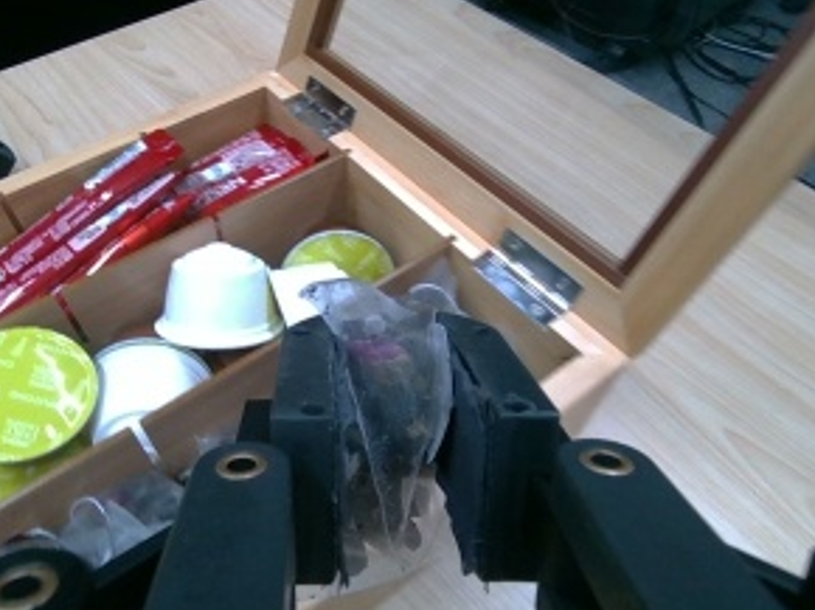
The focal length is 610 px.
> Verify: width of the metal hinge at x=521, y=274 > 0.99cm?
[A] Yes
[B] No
A
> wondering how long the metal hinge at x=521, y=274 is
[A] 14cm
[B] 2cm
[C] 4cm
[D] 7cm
C
